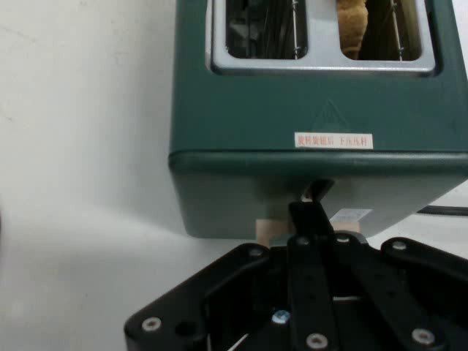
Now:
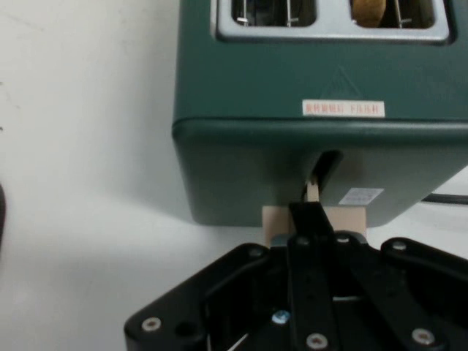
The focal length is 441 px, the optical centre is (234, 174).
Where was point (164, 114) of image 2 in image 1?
[158, 126]
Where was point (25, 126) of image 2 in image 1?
[19, 138]
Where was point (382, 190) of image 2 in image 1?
[371, 210]
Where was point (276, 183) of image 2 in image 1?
[268, 204]
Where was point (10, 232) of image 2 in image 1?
[6, 246]
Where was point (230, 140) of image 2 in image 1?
[225, 170]
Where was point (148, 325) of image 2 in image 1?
on the gripper
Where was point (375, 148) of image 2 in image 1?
[364, 177]
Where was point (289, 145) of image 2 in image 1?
[282, 175]
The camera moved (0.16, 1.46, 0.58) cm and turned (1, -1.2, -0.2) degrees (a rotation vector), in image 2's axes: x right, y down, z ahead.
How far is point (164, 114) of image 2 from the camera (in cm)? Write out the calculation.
Same point in image 1: (158, 126)
Lens distortion: small
With the camera's turn undone = (158, 126) rotated by (-1, 1.2, 0.2) degrees = (168, 134)
Shift in y = 134 - 114 = 20 px
Pixels from centre = 134 - 174 = -40 px
Depth = (focal length * move down - pixels from centre * move ahead) / shift = (441 * 1.46 - (-40) * 0.58) / 20 = (643.86 - (-23.2)) / 20 = 667.06 / 20 = 33.4 cm
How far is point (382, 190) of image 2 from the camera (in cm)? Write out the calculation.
Same point in image 1: (371, 210)
Lens distortion: small
With the camera's turn undone = (371, 210) rotated by (-1, 1.2, 0.2) degrees = (381, 219)
Shift in y = 219 - 190 = 29 px
Pixels from centre = 219 - 174 = 45 px
Depth = (focal length * move down - pixels from centre * move ahead) / shift = (441 * 1.46 - 45 * 0.58) / 29 = (643.86 - 26.1) / 29 = 617.76 / 29 = 21.3 cm
